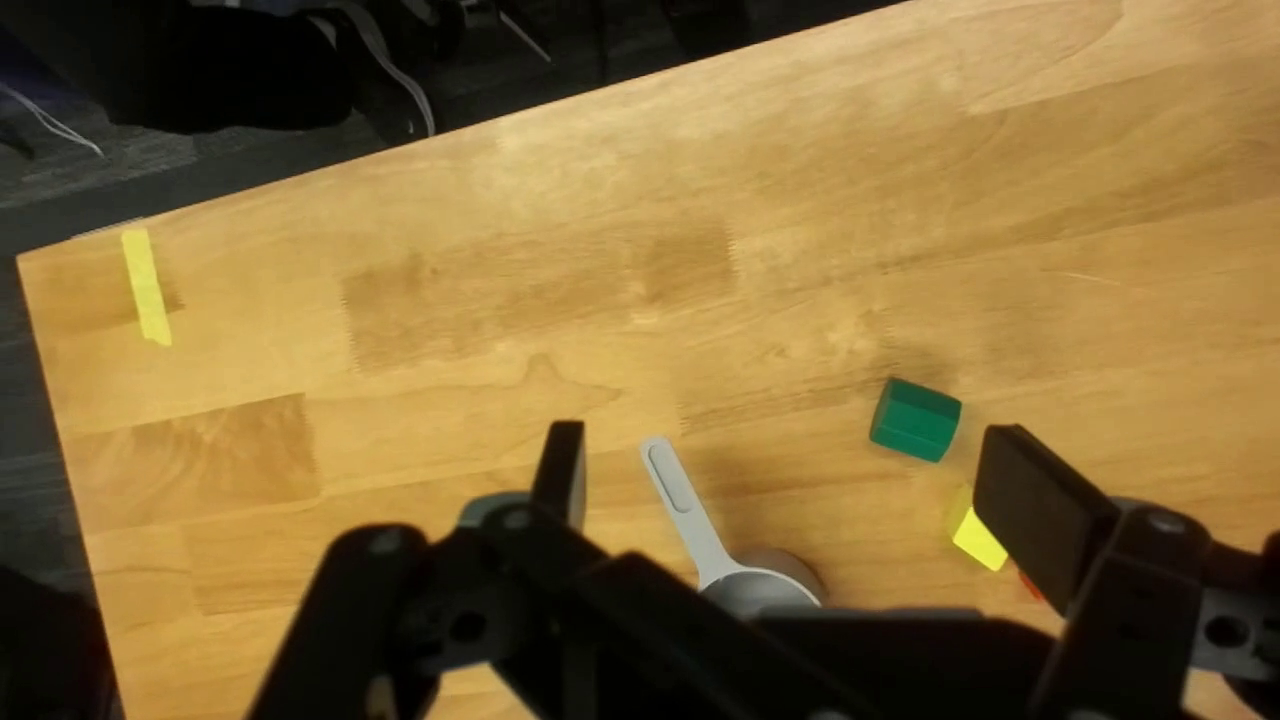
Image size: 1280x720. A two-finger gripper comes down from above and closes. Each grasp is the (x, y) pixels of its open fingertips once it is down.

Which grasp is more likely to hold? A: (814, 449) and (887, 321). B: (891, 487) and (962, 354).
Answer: B

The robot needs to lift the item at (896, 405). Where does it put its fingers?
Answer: [[860, 398], [963, 433]]

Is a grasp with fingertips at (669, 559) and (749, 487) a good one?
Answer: Yes

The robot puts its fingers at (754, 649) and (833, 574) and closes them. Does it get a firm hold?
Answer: No

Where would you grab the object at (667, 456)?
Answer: [[686, 555], [741, 505]]

